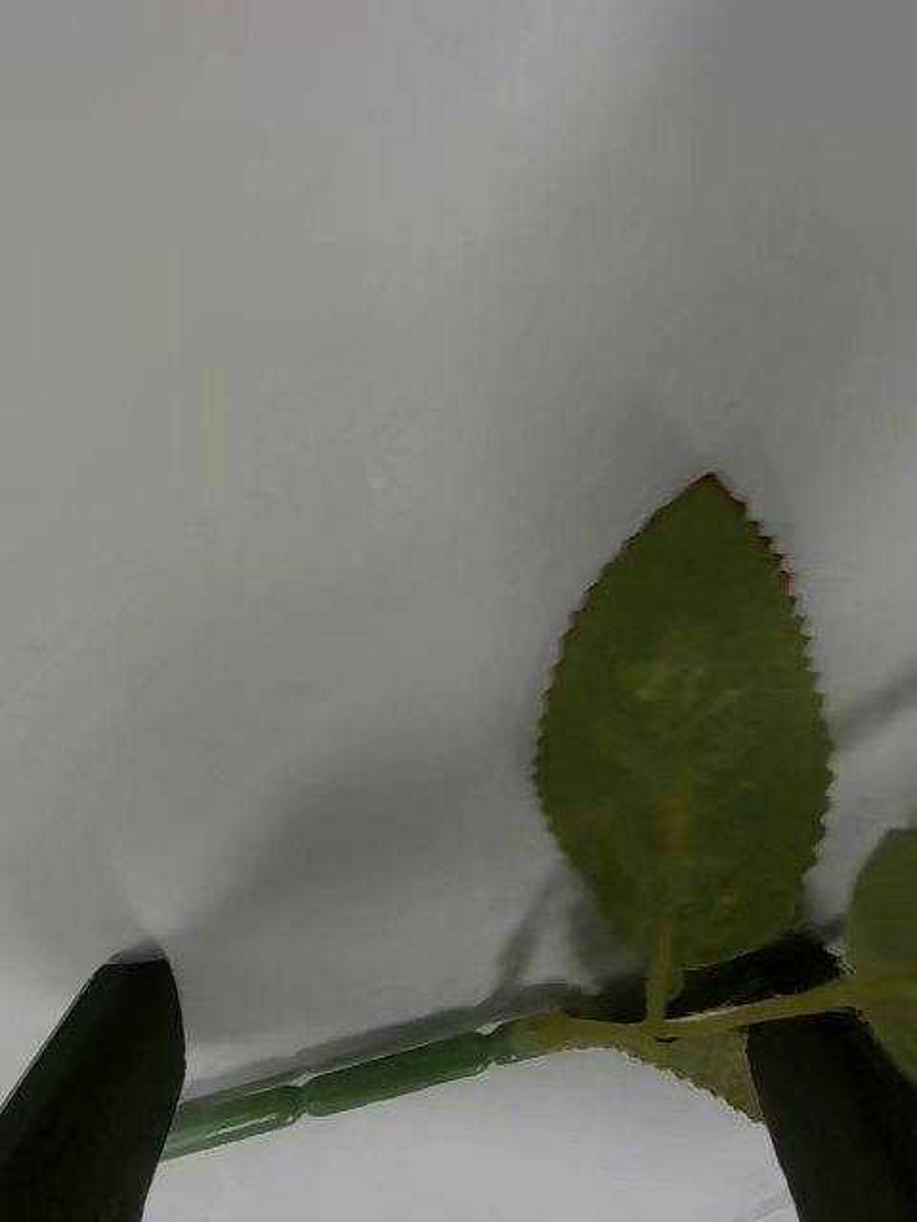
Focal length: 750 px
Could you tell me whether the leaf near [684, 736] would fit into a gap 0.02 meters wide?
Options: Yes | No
No
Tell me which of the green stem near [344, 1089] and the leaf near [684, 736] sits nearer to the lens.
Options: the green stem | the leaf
the leaf
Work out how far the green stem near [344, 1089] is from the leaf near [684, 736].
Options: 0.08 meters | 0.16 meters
0.08 meters
